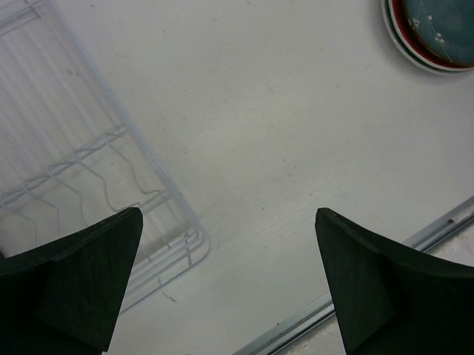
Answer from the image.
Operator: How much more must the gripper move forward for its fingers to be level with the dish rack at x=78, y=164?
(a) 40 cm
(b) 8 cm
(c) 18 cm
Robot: (c)
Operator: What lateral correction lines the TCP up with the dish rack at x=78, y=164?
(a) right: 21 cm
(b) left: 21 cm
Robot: (b)
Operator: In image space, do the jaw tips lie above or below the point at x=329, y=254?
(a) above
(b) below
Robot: (a)
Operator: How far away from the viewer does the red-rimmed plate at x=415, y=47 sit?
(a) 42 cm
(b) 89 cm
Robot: (a)
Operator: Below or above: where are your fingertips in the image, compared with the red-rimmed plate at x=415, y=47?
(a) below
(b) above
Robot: (a)
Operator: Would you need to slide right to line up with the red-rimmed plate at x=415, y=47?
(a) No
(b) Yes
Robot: (b)
